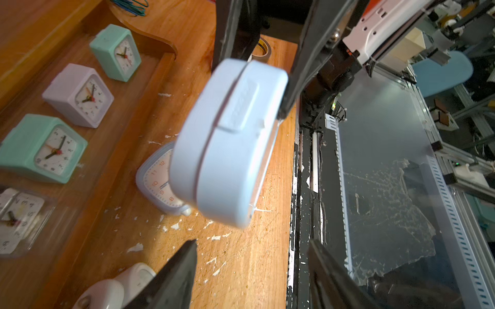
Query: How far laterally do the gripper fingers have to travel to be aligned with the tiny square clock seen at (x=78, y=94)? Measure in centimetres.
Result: left 22.3 centimetres
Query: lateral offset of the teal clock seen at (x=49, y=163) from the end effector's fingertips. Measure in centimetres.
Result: left 23.1 centimetres
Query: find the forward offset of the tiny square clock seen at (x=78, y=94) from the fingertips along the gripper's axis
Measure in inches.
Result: 6.6 inches
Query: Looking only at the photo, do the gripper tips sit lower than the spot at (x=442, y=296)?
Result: no
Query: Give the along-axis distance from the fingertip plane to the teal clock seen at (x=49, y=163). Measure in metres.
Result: 0.108 metres
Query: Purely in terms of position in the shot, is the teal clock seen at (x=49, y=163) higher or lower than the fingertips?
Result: higher
